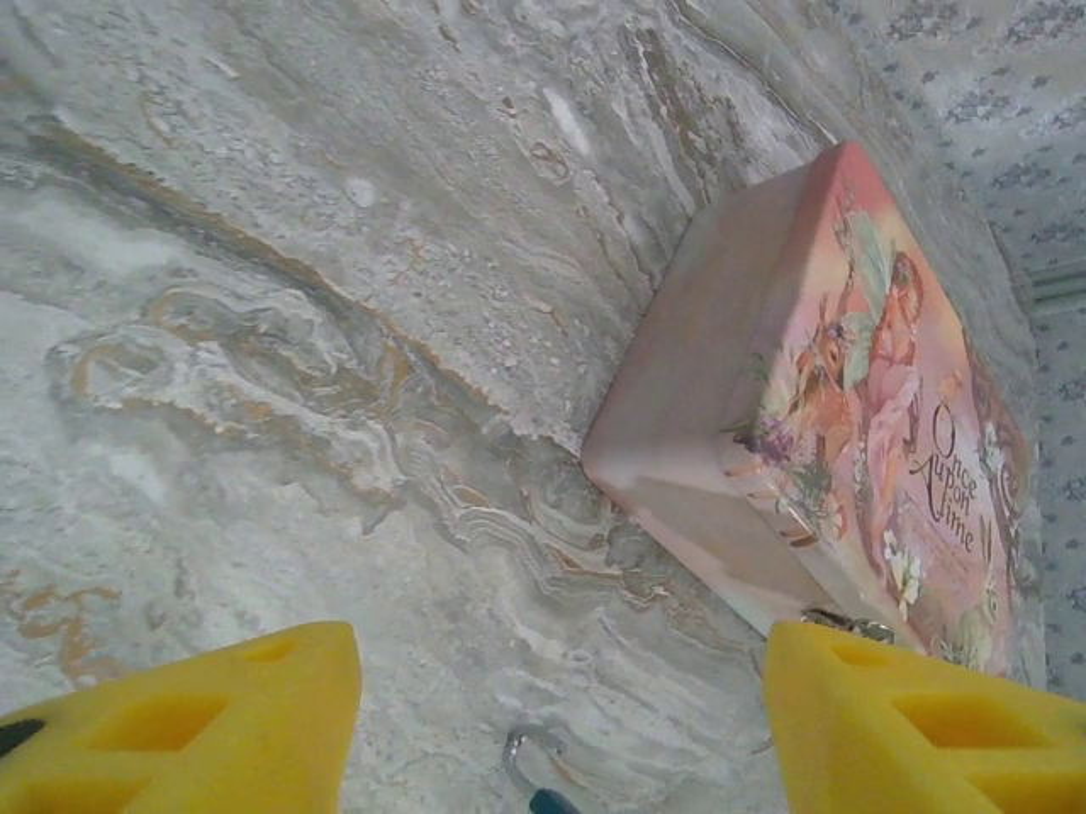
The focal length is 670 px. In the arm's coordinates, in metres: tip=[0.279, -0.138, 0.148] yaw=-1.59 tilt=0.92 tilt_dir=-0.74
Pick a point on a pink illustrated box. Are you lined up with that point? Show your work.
Pink illustrated box: at (805, 428)
Where the gripper would land if lowered straight down: (256, 594)
Offset right in the picture: about 0.155 m
Offset up in the picture: about 0.055 m
Picture right, in the arm's axes = (cos(yaw), sin(yaw)) = (cos(-1.59), sin(-1.59)) = (-0.019, -1.000)
Picture up, in the arm's axes = (-sin(yaw), cos(yaw)) = (1.000, -0.019)
Move = offset right * picture right + offset up * picture up = 0.155 * (-0.019, -1.000) + 0.055 * (1.000, -0.019) = (0.052, -0.156) m
Goal = tip + move = (0.279, -0.138) + (0.052, -0.156) = (0.331, -0.294) m
Length of the move = sqrt(0.052^2 + (-0.156)^2) = 0.164 m
Lined up (within 0.02 m)? 0.164 >= 0.02, so no
